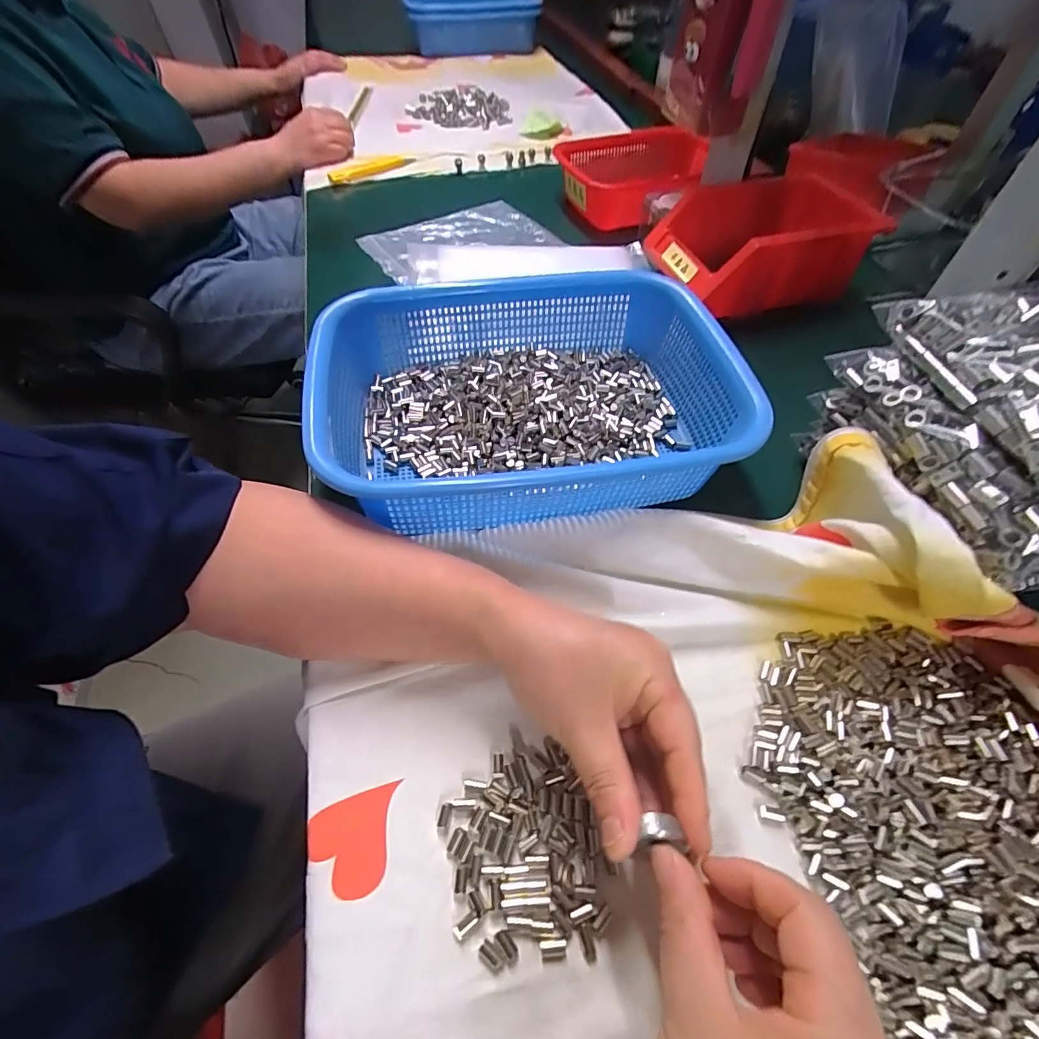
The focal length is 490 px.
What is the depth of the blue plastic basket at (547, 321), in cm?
35.2
